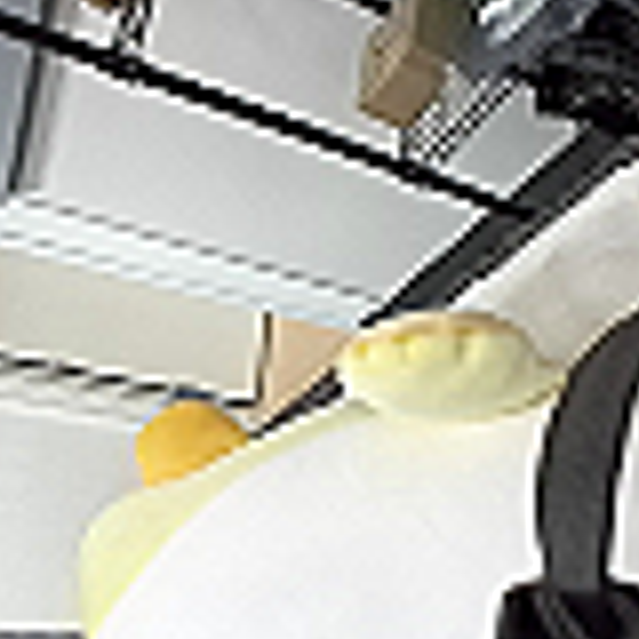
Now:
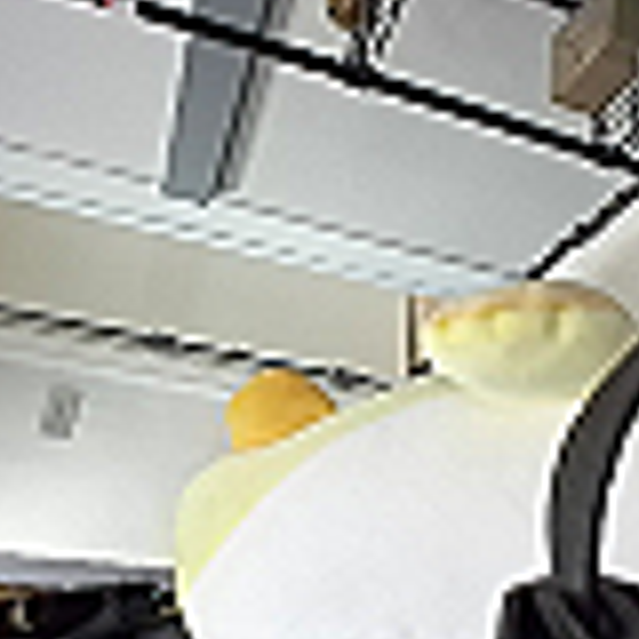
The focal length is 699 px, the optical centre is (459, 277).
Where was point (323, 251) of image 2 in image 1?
[146, 260]
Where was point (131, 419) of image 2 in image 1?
out of view
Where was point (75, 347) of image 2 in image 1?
out of view
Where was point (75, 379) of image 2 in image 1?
out of view
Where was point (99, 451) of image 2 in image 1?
out of view
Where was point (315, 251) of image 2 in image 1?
[136, 260]
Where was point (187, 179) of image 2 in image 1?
out of view
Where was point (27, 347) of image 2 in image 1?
out of view
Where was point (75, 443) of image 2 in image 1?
out of view
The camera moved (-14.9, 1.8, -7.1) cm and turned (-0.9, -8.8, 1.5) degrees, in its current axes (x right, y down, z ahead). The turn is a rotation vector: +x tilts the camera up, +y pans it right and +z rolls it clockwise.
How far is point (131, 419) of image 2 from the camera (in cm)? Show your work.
Same point in image 1: out of view, so can't triangulate
Estimated depth ≈ 282.8 cm
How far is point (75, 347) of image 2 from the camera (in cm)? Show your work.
Same point in image 1: out of view, so can't triangulate
Estimated depth ≈ 278.3 cm
